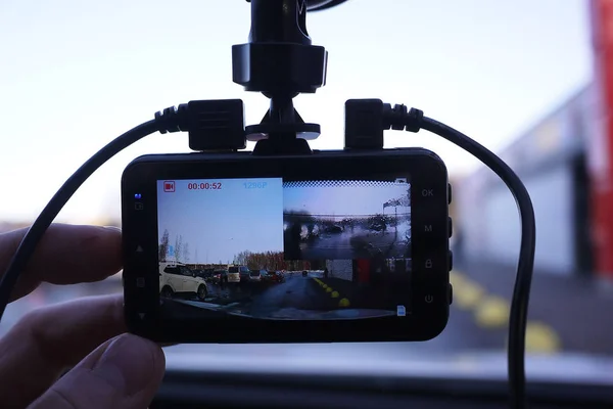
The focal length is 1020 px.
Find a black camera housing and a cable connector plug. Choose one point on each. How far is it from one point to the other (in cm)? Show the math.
Black camera housing: at (290, 170), depth ≈ 26.9 cm
Cable connector plug: at (206, 124), depth ≈ 27.2 cm
Offset across the image ≈ 2.5 cm
Depth offset = 27.2 − 26.9 = 0.3 cm
Total distance = √(offset across the image² + depth offset²) = √(2.5² + 0.3²) = 2.5 cm
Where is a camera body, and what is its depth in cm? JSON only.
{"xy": [287, 246], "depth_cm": 27.0}
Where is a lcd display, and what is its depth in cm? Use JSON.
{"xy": [284, 248], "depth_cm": 27.0}
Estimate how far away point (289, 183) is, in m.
0.270
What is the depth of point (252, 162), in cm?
26.9
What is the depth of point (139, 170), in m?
0.272
